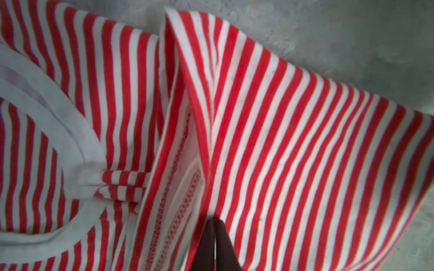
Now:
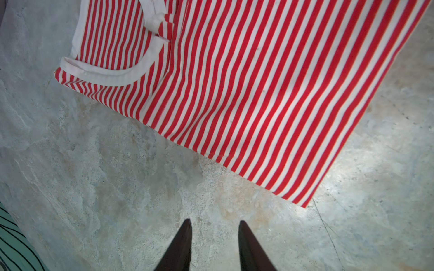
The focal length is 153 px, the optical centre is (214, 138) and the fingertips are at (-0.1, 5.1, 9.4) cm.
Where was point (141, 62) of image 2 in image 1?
[69, 229]
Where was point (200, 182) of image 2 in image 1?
out of view
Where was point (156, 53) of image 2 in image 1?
[94, 217]
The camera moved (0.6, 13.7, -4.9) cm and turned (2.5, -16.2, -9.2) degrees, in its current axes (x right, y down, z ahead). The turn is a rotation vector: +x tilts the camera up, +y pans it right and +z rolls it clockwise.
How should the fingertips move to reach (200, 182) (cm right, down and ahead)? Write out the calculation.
Match in image 1: out of view, so can't triangulate
Depth ≈ 19.0 cm
Right of the camera ≈ -1.8 cm
Down from the camera ≈ 5.1 cm
Offset = (right, down, depth) − fingertips = (-1.8, 5.1, 19.0) − (-0.1, 5.1, 9.4) = (-1.7, 0.0, 9.6) cm
Between the fingers? no
